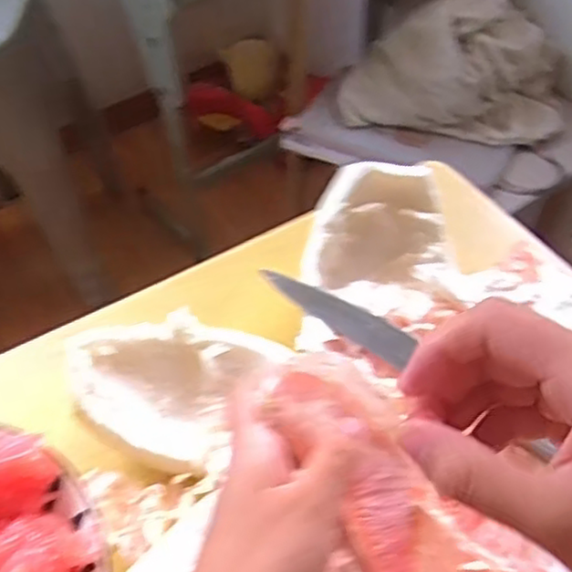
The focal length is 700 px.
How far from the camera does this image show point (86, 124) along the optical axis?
4.876 feet

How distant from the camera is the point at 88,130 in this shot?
58.98 inches

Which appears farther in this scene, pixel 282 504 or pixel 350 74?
pixel 350 74

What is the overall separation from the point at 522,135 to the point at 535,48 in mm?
130

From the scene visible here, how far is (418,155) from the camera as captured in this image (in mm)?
1094

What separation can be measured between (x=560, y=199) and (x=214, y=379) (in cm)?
94.3

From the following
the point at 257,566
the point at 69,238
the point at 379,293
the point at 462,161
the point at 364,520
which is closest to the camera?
the point at 257,566

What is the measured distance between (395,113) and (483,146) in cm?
15.2

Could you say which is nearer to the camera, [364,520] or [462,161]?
[364,520]

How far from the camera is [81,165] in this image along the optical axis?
59.95 inches

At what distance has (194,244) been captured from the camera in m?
1.458

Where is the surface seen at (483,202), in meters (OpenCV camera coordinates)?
(0.149, -0.063, 0.528)

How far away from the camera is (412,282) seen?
0.442 meters

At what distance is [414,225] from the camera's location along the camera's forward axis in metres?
0.457

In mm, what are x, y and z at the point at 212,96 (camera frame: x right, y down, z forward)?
(-175, -452, 1695)

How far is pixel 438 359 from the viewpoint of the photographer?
0.712 ft

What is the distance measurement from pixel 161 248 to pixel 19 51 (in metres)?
0.457

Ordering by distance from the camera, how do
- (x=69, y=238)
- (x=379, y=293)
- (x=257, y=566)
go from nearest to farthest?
1. (x=257, y=566)
2. (x=379, y=293)
3. (x=69, y=238)

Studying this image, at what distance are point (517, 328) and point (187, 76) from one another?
1663 millimetres

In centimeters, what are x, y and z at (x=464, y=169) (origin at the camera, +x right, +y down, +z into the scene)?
(27.3, -17.7, 106.5)

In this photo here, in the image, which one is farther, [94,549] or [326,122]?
[326,122]

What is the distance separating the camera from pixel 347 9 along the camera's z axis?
139.2cm

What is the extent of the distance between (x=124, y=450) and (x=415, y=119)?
2.871ft
